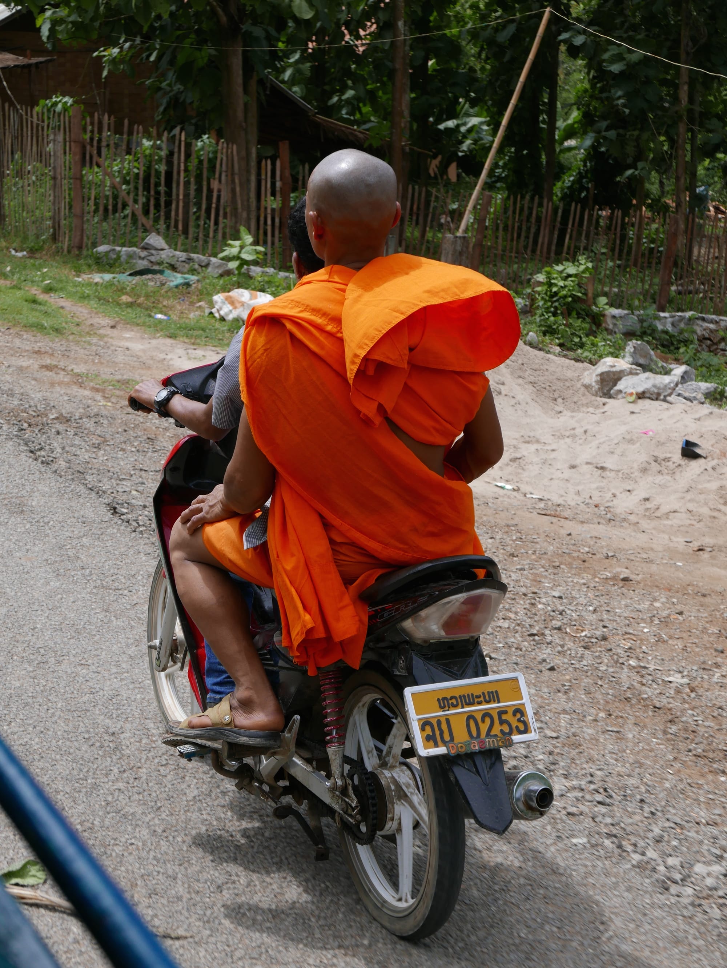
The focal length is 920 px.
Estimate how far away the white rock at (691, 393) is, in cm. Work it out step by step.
Edge pixels: (672, 395), (705, 398)
Real span ≈ 36.2 cm
Span in the image = √((705 − 672)² + (398 − 395)²) = 33 px
Depth = focal length × real span ÷ span in the image = 920 × 36.2 ÷ 33 = 1009.2 cm
